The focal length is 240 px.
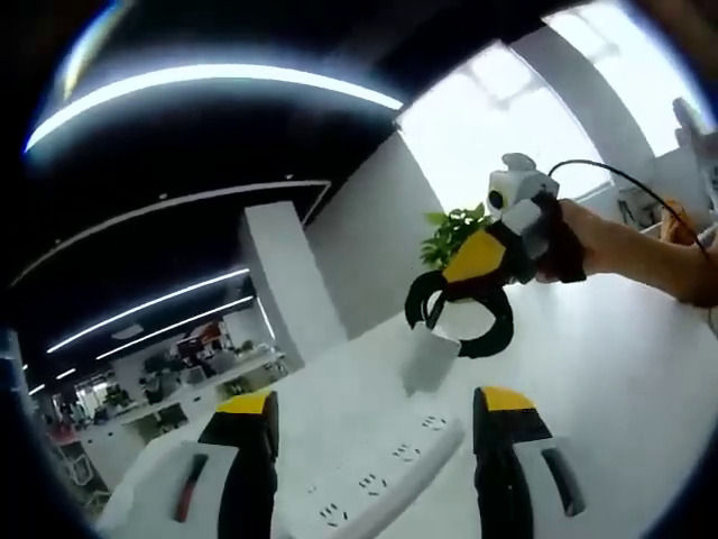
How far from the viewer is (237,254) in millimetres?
3810

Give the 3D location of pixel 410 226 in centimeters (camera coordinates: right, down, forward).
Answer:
(45.9, -65.5, 265.7)

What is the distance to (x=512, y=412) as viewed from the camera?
74 millimetres

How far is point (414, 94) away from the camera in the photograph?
77.10 inches

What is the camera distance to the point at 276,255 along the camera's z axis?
2.760 meters

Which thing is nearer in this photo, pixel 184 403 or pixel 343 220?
pixel 184 403

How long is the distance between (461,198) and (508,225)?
2316 mm

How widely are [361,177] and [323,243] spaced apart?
1.341 metres

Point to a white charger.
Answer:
(431,348)

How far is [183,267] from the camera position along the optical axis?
3121mm

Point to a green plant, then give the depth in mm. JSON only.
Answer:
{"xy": [454, 230], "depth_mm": 847}

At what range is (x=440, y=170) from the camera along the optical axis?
7.279 feet

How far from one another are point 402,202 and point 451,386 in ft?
8.421

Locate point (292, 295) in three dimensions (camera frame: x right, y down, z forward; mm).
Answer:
(-937, 151, 2757)

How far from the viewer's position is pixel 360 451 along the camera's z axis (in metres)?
0.196

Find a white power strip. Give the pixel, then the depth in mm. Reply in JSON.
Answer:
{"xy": [376, 477], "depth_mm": 154}

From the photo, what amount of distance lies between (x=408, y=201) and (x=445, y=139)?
83.4 cm

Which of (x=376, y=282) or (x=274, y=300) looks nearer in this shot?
(x=274, y=300)

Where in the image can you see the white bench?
(628,382)

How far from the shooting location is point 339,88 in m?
1.456

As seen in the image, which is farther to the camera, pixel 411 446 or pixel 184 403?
pixel 184 403
